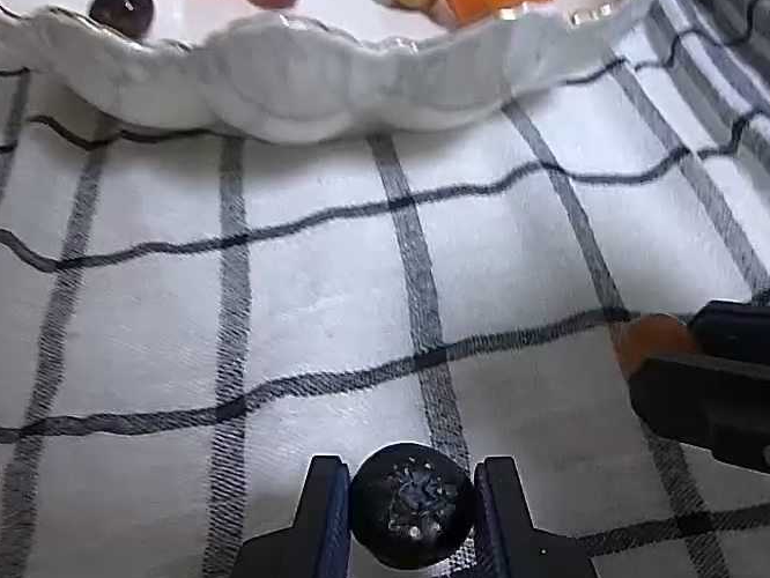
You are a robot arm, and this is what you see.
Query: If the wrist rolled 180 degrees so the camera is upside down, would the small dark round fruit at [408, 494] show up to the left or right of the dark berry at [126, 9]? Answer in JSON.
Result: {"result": "left"}
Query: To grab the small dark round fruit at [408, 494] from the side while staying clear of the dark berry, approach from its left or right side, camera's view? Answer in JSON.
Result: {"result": "right"}
